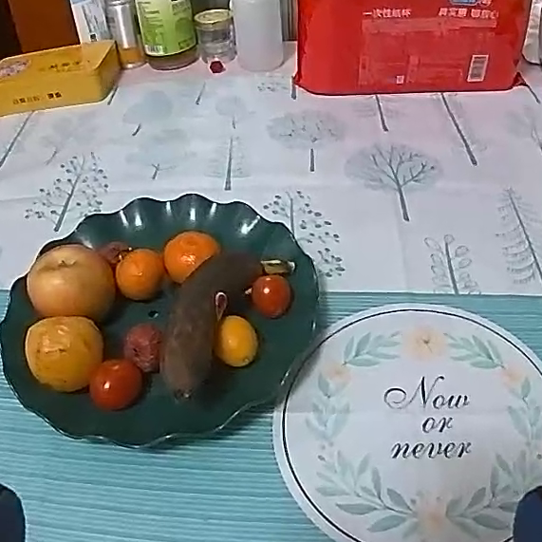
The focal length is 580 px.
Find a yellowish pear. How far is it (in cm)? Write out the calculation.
Position in the image: (64, 353)
Endpoints: (63, 317), (63, 392)
Size in pixels = 392 - 317 = 75 px
Real size ~ 5.0 cm
Depth = focal length * real size / size in pixels = 580 * 5.0 / 75 = 38.7 cm
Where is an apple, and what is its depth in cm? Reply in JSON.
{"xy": [70, 280], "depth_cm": 39.5}
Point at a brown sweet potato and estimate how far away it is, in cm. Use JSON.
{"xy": [204, 317], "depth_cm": 37.1}
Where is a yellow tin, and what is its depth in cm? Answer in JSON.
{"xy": [47, 77], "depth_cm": 67.0}
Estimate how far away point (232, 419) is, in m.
0.384
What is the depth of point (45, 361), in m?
0.366
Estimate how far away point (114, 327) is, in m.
0.434
